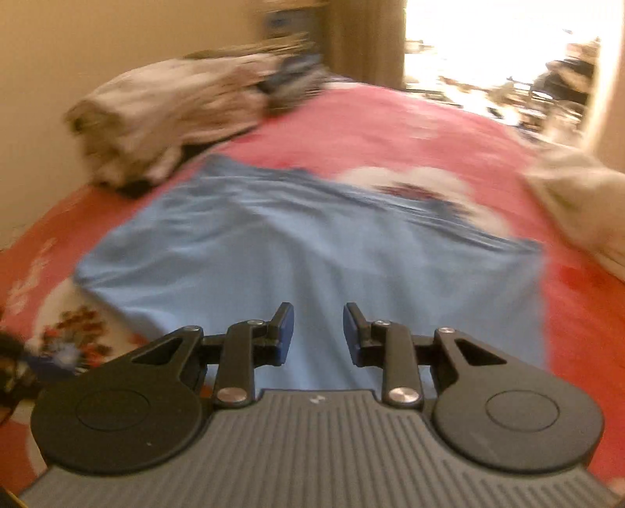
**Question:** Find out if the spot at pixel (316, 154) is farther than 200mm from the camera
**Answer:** Yes

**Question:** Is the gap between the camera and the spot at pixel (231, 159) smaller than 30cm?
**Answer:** No

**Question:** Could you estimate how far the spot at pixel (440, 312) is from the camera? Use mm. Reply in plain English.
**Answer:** The z-distance from the camera to the spot at pixel (440, 312) is 223mm.

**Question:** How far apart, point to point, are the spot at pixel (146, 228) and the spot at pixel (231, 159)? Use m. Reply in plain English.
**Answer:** The distance of the spot at pixel (146, 228) from the spot at pixel (231, 159) is about 0.163m.

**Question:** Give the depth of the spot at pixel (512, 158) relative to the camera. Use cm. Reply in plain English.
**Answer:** The spot at pixel (512, 158) has a depth from the camera of 42.7cm.

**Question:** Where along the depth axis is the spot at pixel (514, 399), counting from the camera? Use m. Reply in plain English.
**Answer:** From the viewpoint of this photo, the spot at pixel (514, 399) is 0.046m away.

